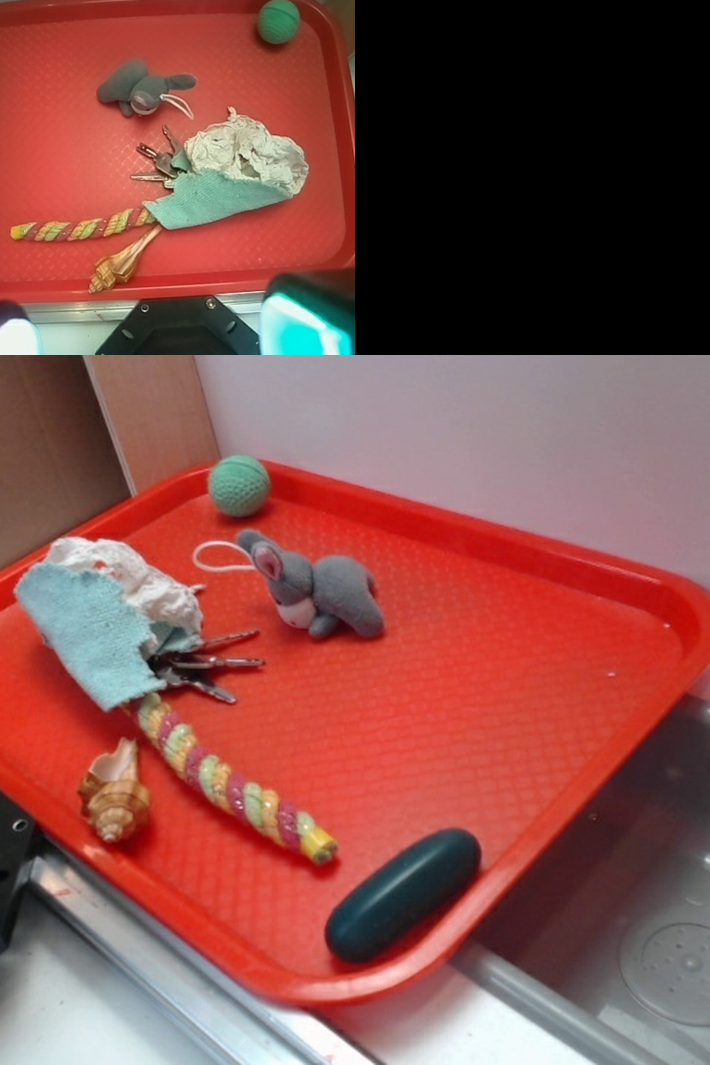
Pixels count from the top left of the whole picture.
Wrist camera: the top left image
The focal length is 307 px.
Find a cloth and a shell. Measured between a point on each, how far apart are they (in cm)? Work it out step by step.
Cloth: at (210, 200), depth ≈ 28.5 cm
Shell: at (120, 265), depth ≈ 27.9 cm
Gap in the image plane ≈ 10.2 cm
Depth gap = 28.5 - 27.9 = 0.6 cm
Straight-line distance = √(gap in the image plane² + depth gap²) = √(10.2² + 0.6²) = 10.2 cm
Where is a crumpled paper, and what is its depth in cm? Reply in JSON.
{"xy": [252, 155], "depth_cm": 28.8}
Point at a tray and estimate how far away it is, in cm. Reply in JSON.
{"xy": [151, 288], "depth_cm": 27.7}
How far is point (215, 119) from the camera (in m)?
0.309
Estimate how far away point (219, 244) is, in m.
0.299
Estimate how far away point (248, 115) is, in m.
0.310
